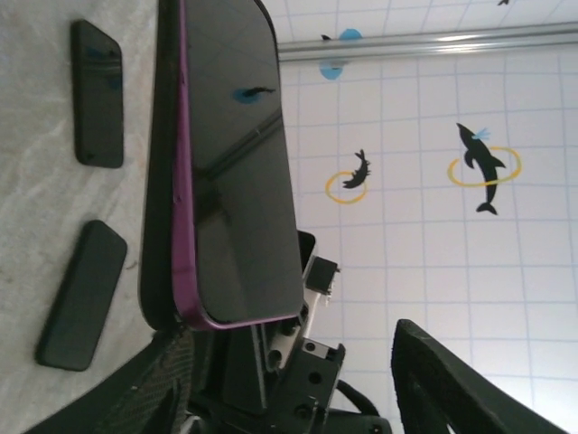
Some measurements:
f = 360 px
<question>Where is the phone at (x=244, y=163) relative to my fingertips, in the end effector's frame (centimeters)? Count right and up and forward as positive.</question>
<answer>-1.7, 3.3, 4.9</answer>
